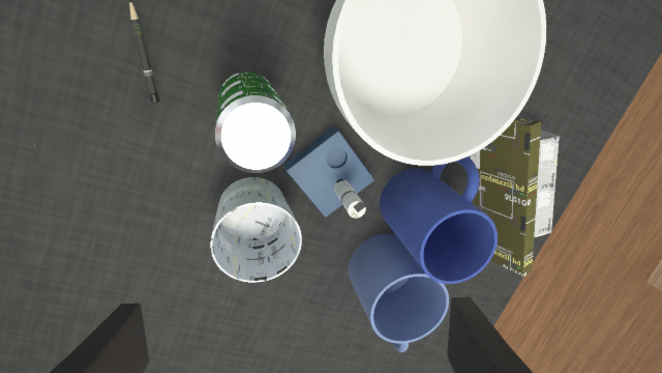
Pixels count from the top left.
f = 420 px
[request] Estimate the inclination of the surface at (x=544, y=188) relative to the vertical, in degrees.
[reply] 90
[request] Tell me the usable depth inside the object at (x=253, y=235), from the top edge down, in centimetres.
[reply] 7
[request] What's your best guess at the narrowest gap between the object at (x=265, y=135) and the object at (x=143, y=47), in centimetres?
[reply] 5
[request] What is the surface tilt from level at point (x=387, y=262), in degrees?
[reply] 90
